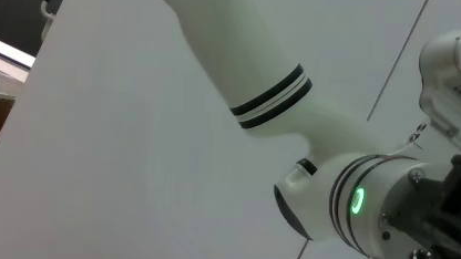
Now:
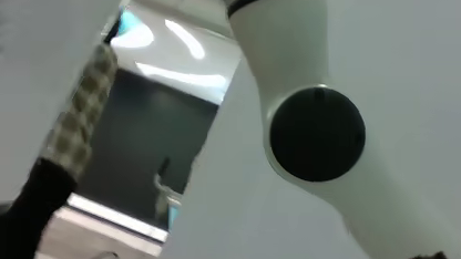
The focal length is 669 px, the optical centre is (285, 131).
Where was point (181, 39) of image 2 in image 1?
out of view
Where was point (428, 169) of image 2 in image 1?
[319, 1]
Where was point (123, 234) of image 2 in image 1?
[5, 63]
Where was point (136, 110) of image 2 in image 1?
out of view
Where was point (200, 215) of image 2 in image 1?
[78, 25]
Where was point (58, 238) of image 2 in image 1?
out of view
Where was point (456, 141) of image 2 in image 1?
out of view
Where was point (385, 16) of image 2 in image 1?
out of view
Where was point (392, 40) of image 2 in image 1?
out of view
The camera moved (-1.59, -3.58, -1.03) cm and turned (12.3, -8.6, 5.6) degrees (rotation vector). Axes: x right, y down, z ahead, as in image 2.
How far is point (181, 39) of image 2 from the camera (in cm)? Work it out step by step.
Same point in image 1: out of view, so can't triangulate
Estimated depth ≈ 420.3 cm
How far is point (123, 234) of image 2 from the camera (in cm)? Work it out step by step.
Same point in image 1: (5, 63)
Lens distortion: small
Without the rotation = (5, 63) rotated by (-12.3, 8.6, -5.6) degrees = (118, 229)
Shift in x = 118 − 123 = -5 px, too small to triangulate
Estimated depth ≈ 490.4 cm
